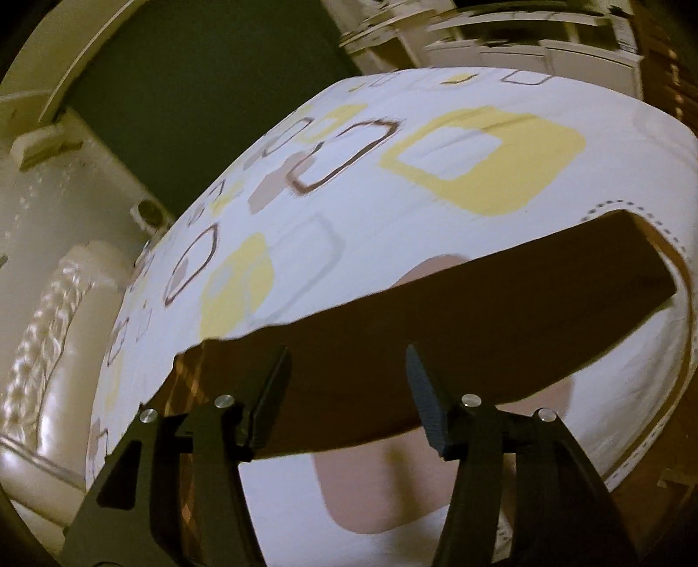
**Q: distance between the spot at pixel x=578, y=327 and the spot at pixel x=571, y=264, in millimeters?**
49 millimeters

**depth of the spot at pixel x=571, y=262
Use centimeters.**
14.6 centimeters

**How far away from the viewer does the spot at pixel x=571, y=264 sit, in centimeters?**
14.5 centimeters

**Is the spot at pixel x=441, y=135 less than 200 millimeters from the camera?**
no

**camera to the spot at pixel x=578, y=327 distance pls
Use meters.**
0.123 meters

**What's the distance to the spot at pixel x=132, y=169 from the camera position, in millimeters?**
2049 millimeters

